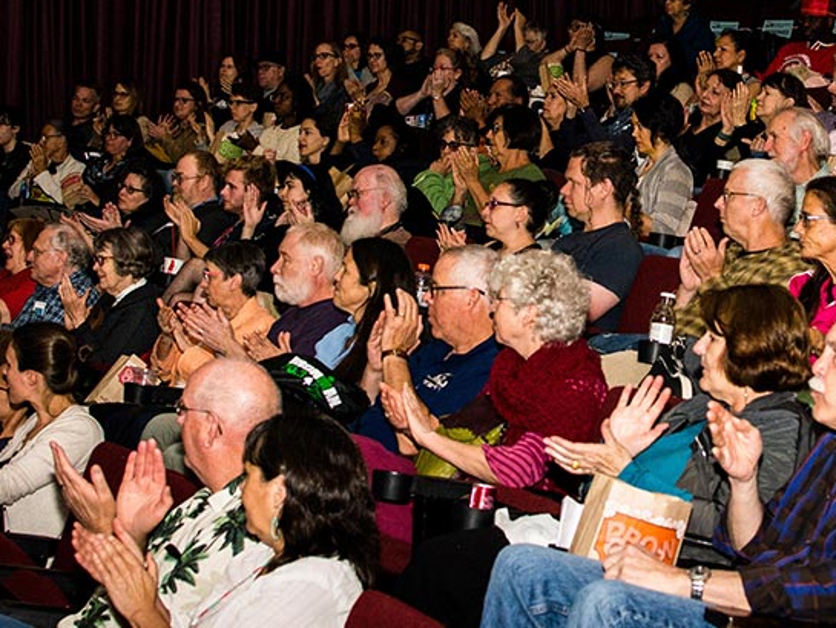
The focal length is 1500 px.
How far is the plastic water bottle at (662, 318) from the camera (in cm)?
410.2
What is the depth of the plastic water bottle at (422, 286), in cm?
464.5
